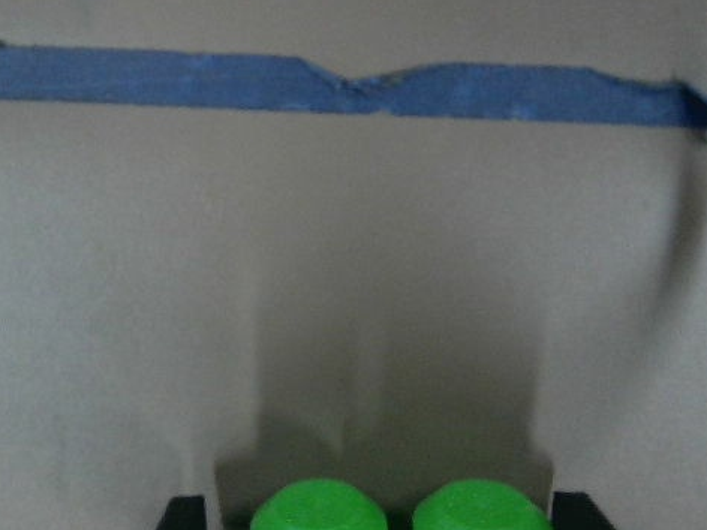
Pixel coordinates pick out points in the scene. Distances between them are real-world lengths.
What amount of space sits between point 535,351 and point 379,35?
70mm

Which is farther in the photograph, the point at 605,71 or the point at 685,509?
the point at 685,509

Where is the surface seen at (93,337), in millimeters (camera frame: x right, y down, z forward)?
(-54, 15, 143)

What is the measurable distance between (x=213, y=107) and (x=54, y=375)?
66 millimetres

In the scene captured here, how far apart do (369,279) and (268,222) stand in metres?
0.023

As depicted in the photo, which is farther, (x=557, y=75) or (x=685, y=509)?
(x=685, y=509)

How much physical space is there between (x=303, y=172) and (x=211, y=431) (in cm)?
5.9

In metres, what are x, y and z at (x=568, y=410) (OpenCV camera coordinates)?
(0.045, 0.031, 0.148)

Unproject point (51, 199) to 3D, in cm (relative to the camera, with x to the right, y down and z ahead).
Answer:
(-6.0, -1.3, 13.6)

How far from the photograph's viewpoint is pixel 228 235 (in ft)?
0.453

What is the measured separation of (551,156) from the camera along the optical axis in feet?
0.441

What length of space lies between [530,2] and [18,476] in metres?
0.144

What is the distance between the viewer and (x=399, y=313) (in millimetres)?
142

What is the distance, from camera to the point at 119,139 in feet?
0.437

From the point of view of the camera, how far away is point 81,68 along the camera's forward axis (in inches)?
5.11

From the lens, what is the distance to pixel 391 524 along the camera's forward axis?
0.155 metres

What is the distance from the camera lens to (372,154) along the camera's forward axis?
0.134 m

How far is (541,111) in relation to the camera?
0.434ft

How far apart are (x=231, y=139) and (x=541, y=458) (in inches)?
3.66

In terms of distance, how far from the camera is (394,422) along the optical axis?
14.8 centimetres
